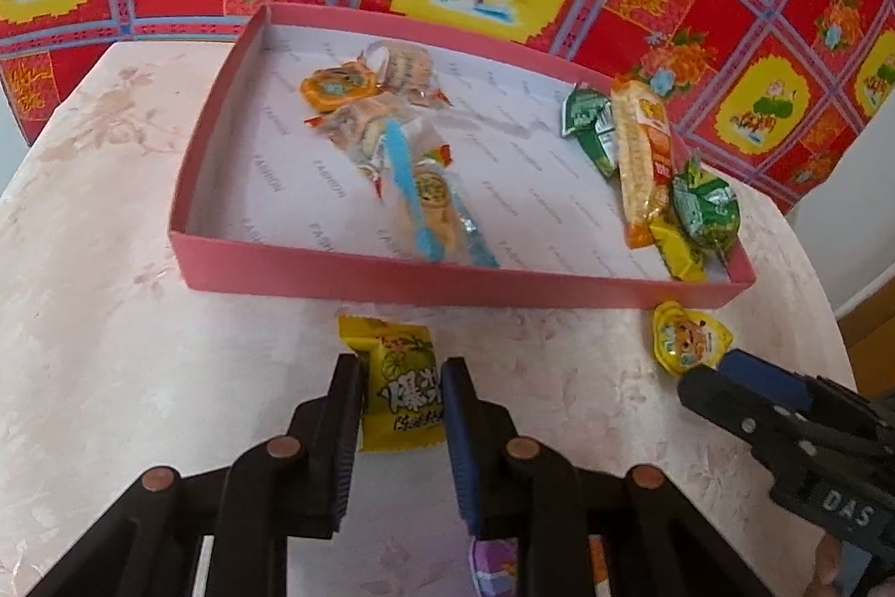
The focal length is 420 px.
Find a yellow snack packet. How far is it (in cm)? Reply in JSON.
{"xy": [404, 402], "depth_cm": 11.3}
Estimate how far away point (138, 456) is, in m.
0.098
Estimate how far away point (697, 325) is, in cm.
15.9
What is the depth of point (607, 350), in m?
0.160
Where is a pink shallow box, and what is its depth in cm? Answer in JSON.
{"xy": [223, 248], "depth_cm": 11.3}
